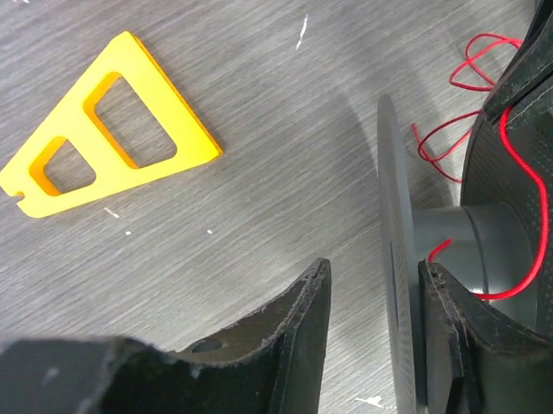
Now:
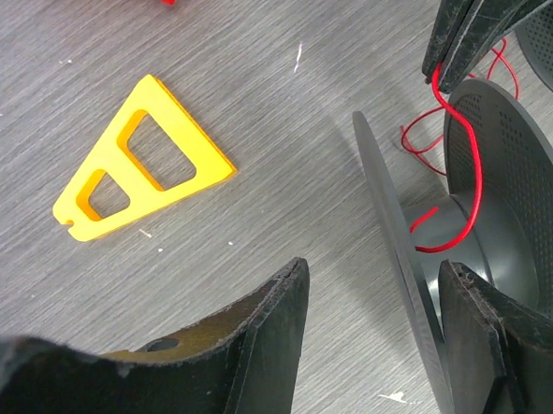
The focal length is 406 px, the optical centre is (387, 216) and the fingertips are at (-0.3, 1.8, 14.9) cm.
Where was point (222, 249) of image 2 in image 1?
[199, 237]
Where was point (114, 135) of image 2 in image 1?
[80, 97]
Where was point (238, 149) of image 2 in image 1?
[225, 128]
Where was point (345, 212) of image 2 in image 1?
[338, 209]
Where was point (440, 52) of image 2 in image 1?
[511, 98]
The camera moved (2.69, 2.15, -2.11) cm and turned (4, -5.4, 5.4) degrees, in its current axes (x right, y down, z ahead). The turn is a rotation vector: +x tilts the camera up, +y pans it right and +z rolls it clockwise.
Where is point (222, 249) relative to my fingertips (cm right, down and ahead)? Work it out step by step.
Same point in image 1: (199, 237)
Lens distortion: small
With the camera's turn undone = (199, 237) rotated by (-4, 5.4, -5.4) degrees = (246, 280)
Shift in y = 280 - 249 = 31 px
Pixels from centre = 280 - 216 = 64 px
Depth = (focal length · move down - pixels from centre · move ahead) / shift = (406 · 2.15 - 64 · (-2.11)) / 31 = (872.9 - (-135.04)) / 31 = 1007.94 / 31 = 32.5 cm
Right of the camera = (x - centre x) · depth / focal length = (222 - 387) · 32.5 / 406 = -13.2 cm
Down from the camera = (y - centre y) · depth / focal length = (249 - 216) · 32.5 / 406 = 2.6 cm
From the fingertips = (right, down, depth) - fingertips = (-13.2, 2.6, 32.5) - (-0.3, 1.8, 14.9) = (-12.9, 0.8, 17.6) cm
Between the fingers? no
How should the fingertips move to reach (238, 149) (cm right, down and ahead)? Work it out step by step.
Same point in image 1: (225, 128)
Lens distortion: small
With the camera's turn undone = (225, 128) rotated by (-4, 5.4, -5.4) degrees = (264, 173)
Shift in x = 264 - 238 = 26 px
Pixels from centre = 264 - 387 = -123 px
Depth = (focal length · move right - pixels from centre · move ahead) / shift = (406 · 2.69 - (-123) · (-2.11)) / 26 = (1092.14 - 259.53) / 26 = 832.61 / 26 = 32.0 cm
Right of the camera ≈ -11.8 cm
Down from the camera ≈ -5.4 cm
From the fingertips = (right, down, depth) - fingertips = (-11.8, -5.4, 32.0) - (-0.3, 1.8, 14.9) = (-11.5, -7.2, 17.1) cm
Between the fingers? no
